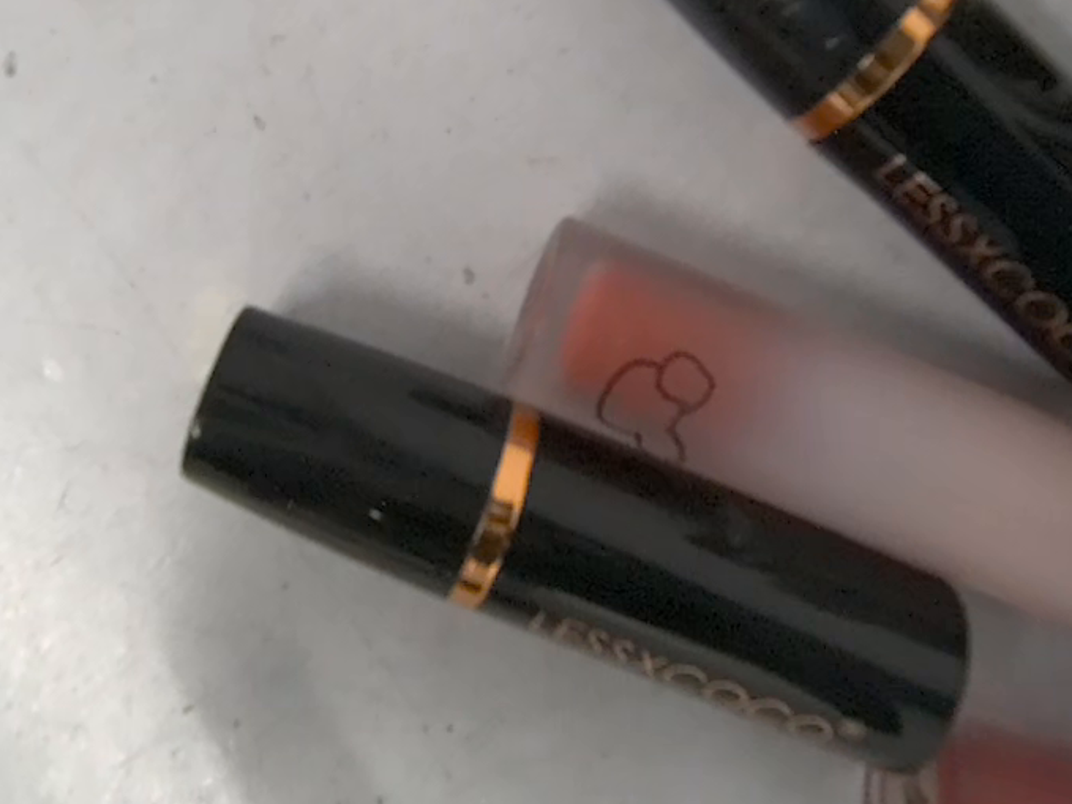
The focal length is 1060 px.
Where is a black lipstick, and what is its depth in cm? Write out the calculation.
Position in the image: (431, 477)
Edge pixels: (206, 384), (958, 699)
Size in the image = √((958 − 206)² + (699 − 384)²) = 815 px
Real size ≈ 7.9 cm
Distance from the camera = focal length × real size ÷ size in the image = 1060 × 7.9 ÷ 815 = 10.3 cm
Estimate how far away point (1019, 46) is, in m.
0.10
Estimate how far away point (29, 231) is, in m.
0.12
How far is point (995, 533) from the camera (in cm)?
10.3
